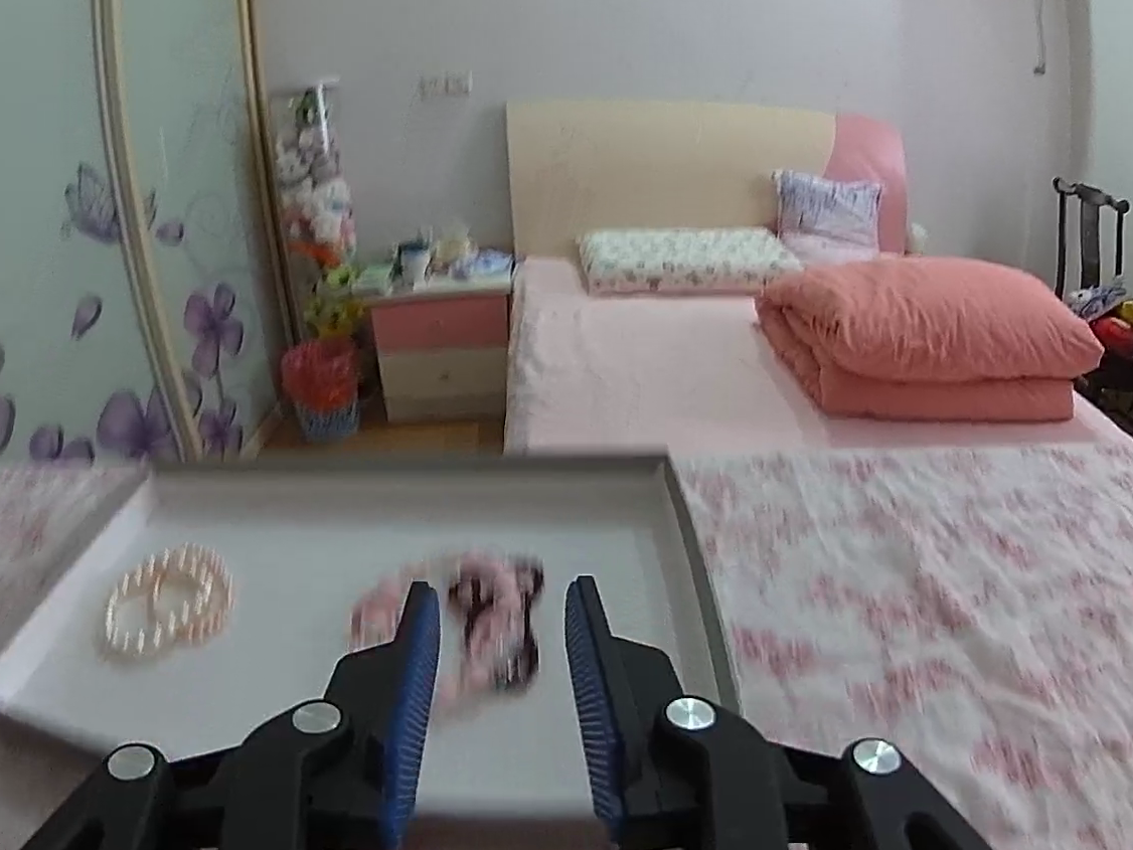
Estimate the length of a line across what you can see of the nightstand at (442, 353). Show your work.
Actual size ≈ 45.6 cm
Edge pixels: (439, 278), (446, 417)
Size in the image = sqrt((446 - 439)^2 + (417 - 278)^2) = 139 px
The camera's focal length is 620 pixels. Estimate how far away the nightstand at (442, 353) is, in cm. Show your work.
Distance from the camera = focal length * actual size / size in the image = 620 * 45.6 / 139 = 203.4 cm
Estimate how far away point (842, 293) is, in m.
1.02
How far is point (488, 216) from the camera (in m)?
2.09
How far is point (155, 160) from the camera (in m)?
1.33
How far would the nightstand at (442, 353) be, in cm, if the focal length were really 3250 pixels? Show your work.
Distance from the camera = focal length * actual size / size in the image = 3250 * 45.6 / 139 = 1066.2 cm
